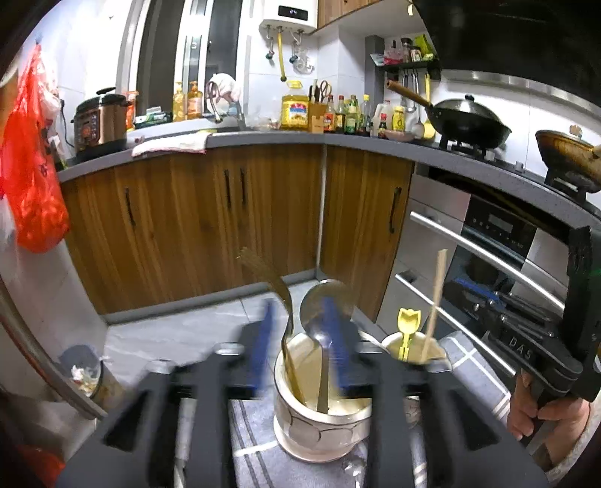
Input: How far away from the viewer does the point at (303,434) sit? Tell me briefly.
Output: The point at (303,434) sits about 13.0 centimetres away.
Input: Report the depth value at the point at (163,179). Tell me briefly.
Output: 72.2 centimetres, roughly.
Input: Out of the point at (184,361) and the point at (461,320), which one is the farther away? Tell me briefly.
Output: The farther one is the point at (184,361).
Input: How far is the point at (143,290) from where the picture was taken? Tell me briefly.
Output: Roughly 86.3 centimetres.
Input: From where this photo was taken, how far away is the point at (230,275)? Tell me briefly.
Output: It's roughly 104.9 centimetres from the lens.
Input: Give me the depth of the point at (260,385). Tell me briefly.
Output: About 6.6 centimetres from the camera.
